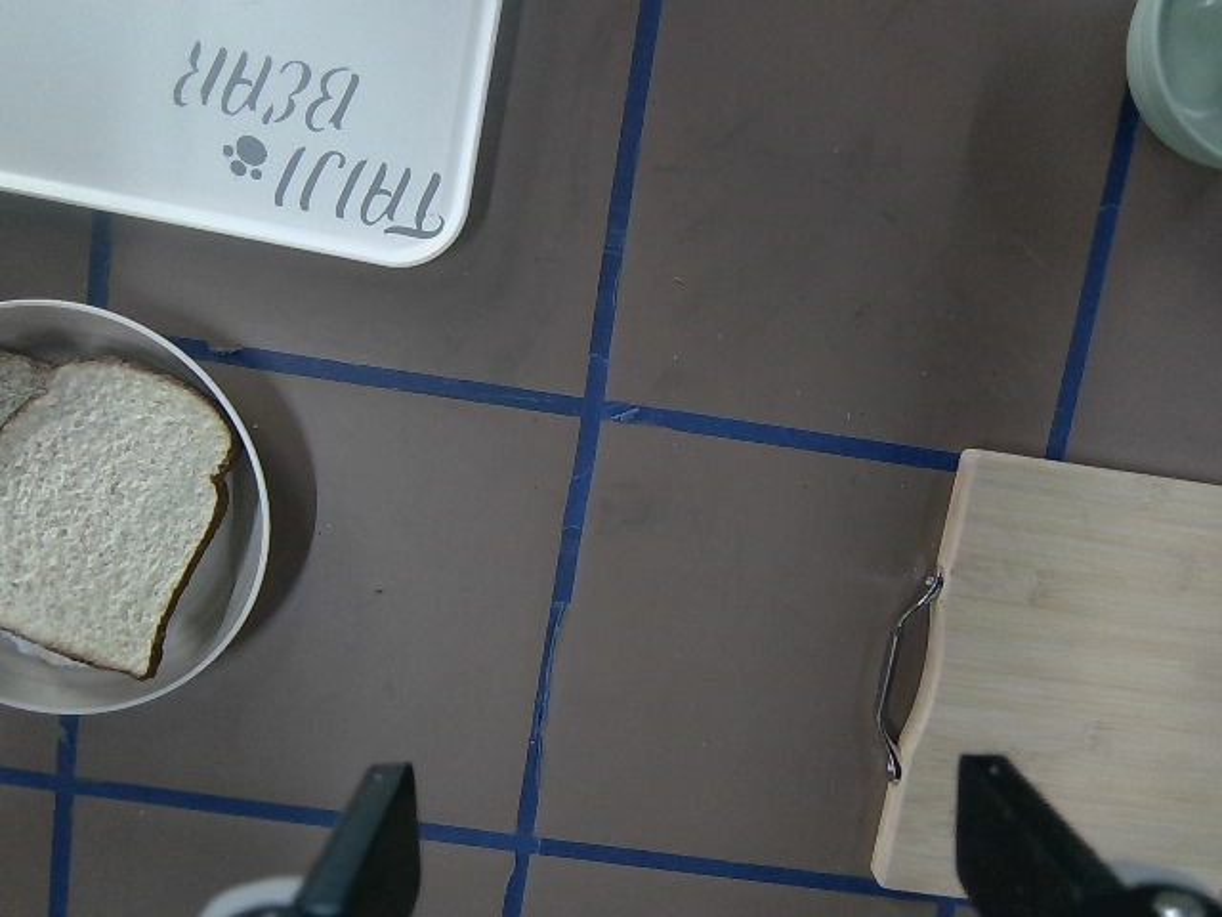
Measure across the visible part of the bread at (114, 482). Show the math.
Real size ~ 14.3 cm
Opposite edges: (107, 668), (119, 361)
Size in the image = sqrt((119 - 107)**2 + (668 - 361)**2) = 307 px
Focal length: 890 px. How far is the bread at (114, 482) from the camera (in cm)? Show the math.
Distance = focal length * real size / size in the image = 890 * 14.3 / 307 = 41.5 cm
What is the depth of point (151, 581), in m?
0.411
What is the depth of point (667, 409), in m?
0.443
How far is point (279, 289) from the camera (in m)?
0.430
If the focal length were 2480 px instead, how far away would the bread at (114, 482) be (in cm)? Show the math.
Distance = focal length * real size / size in the image = 2480 * 14.3 / 307 = 115.5 cm
